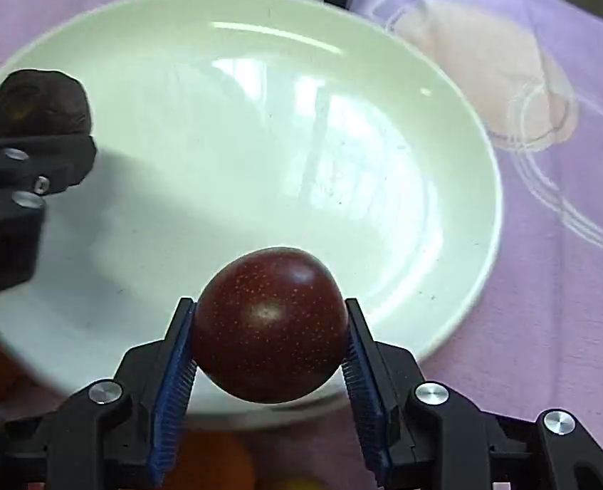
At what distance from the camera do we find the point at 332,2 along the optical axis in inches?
11.62

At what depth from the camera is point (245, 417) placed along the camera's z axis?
11.4 centimetres

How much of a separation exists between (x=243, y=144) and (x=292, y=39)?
0.088 meters

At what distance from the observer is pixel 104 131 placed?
0.201 m

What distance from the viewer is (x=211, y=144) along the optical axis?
0.206 metres

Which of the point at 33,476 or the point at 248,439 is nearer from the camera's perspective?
the point at 33,476

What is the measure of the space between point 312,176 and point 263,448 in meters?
0.122

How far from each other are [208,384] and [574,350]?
0.164 meters

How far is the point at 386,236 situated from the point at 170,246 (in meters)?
0.091

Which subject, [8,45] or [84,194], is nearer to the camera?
[84,194]

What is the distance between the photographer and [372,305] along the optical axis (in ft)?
0.551

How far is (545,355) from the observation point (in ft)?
0.570

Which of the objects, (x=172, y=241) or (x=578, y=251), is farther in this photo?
(x=578, y=251)

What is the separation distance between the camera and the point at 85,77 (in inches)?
8.45

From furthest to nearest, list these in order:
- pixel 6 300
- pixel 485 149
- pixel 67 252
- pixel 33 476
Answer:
pixel 485 149
pixel 67 252
pixel 6 300
pixel 33 476

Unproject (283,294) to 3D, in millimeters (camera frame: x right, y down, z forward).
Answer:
(-4, 11, 101)

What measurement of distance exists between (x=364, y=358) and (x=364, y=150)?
0.143 m

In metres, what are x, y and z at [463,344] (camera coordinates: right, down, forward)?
(0.069, 0.043, 0.175)

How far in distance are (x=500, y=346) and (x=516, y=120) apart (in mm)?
152

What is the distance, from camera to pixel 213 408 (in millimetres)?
114

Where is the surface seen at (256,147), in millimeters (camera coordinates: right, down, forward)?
(-22, -47, 209)

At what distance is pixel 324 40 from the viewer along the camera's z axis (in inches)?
9.68

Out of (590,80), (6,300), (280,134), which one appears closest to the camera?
(6,300)
